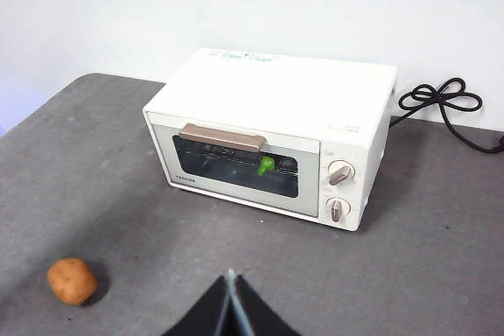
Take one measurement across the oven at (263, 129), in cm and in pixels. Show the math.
Real size ≈ 26.4 cm
Edge pixels: (252, 205), (275, 55)
Size in pixels = √((275 − 252)² + (205 − 55)²) = 152 px
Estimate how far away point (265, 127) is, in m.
0.56
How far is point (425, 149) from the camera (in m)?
0.78
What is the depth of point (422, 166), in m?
0.75
